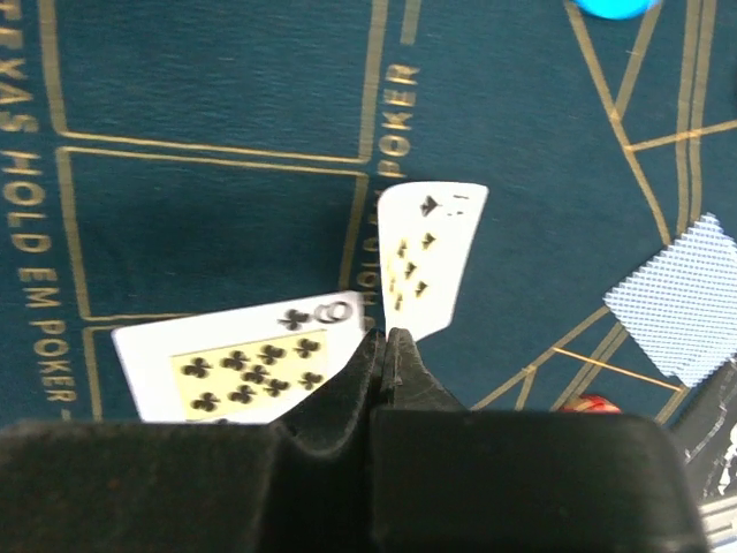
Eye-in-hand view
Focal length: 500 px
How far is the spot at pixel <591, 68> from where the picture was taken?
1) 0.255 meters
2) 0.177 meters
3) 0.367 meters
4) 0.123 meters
2)
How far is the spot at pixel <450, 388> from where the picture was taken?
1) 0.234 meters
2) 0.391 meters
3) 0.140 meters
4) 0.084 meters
1)
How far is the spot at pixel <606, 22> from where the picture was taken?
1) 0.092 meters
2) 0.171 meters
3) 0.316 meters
2)
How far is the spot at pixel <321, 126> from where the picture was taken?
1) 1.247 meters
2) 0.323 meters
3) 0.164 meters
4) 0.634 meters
3)
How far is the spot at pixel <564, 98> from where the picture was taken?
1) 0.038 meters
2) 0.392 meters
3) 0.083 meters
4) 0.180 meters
4)
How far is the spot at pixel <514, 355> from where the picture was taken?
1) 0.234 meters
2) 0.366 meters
1)
